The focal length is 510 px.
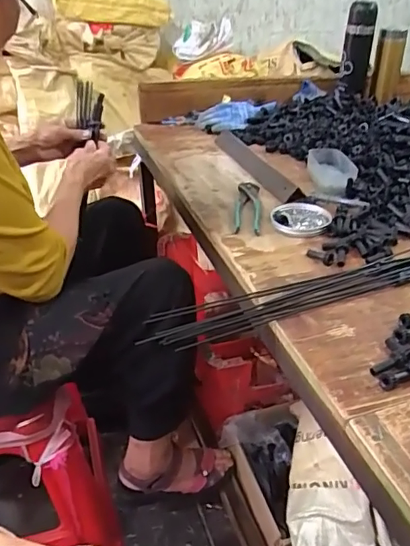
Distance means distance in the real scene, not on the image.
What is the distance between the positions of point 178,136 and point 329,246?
1.671ft

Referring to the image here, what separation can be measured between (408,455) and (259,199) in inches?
19.79

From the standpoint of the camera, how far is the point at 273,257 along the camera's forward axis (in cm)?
68.8

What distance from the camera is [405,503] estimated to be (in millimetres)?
375

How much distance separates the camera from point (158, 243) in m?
1.120

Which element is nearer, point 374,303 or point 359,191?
point 374,303

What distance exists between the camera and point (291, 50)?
6.837 ft

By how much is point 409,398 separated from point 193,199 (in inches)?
19.09

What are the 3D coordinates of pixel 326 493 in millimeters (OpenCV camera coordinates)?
(204, 371, 814)

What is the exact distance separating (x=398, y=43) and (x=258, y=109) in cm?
34.3

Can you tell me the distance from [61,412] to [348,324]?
54.6 centimetres

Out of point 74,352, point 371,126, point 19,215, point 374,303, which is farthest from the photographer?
point 371,126

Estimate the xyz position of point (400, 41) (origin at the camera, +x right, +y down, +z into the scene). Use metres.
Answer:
(0.429, -0.503, 1.140)

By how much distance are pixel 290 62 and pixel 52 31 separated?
3.038 ft

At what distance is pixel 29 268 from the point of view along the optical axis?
71.2cm

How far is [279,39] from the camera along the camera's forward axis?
2.531 metres

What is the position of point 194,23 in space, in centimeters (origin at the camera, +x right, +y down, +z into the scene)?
(-3.7, -100.9, 217.6)

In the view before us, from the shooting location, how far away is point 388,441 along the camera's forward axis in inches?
16.77

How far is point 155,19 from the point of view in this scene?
2.078m

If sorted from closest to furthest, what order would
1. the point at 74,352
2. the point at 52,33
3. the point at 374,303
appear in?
the point at 374,303 → the point at 74,352 → the point at 52,33

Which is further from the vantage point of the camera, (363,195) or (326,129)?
(326,129)

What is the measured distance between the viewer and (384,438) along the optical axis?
429 mm

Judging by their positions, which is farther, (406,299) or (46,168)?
(46,168)
